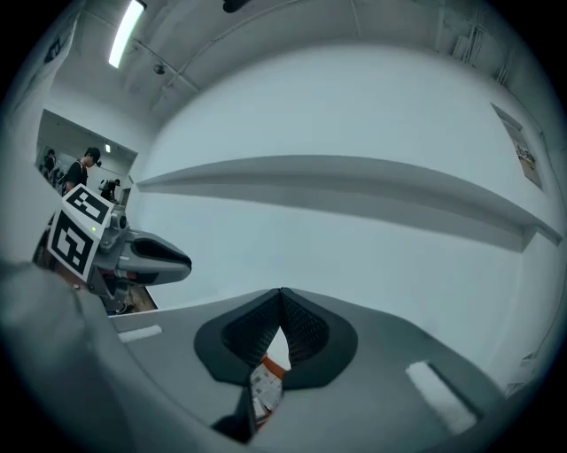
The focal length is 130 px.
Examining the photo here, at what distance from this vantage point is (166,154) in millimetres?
1134

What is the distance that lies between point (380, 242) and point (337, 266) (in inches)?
7.44

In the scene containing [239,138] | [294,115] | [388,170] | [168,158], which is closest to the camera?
[388,170]

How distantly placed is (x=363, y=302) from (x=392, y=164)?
49.9 centimetres

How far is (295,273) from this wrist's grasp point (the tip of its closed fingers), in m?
0.478

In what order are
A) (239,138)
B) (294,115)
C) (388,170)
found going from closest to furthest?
(388,170), (294,115), (239,138)

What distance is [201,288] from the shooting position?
30.13 inches

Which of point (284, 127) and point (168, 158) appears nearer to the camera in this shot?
point (284, 127)

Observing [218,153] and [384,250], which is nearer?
[384,250]

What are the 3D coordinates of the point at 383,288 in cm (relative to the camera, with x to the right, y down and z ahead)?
(37.5, 24.3, 40.4)

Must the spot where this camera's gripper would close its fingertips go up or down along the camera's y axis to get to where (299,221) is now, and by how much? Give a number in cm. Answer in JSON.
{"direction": "up", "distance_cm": 6.5}

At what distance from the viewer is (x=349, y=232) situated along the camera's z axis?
0.496m

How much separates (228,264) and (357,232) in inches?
26.36

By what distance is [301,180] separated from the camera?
61.5 cm

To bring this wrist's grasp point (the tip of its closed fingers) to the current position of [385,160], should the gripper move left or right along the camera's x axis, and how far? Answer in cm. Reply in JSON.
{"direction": "right", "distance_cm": 32.4}

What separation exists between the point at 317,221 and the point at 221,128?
81.8 centimetres

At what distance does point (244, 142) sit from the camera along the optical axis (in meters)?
0.571

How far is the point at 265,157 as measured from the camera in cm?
51.4

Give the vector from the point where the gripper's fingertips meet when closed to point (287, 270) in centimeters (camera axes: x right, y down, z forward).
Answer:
(2.6, 15.0, 46.3)

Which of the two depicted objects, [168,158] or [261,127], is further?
[168,158]

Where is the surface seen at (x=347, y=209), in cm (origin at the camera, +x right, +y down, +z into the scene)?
(26.4, -6.2, 51.4)

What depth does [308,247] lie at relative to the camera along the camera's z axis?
0.551 m

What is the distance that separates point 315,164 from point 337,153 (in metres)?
0.106

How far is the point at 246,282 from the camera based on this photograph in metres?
0.640

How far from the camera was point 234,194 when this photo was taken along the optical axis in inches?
30.40

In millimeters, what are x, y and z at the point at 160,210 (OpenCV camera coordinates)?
(-1451, -168, 1255)

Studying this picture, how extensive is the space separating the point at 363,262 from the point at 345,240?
4.32 inches
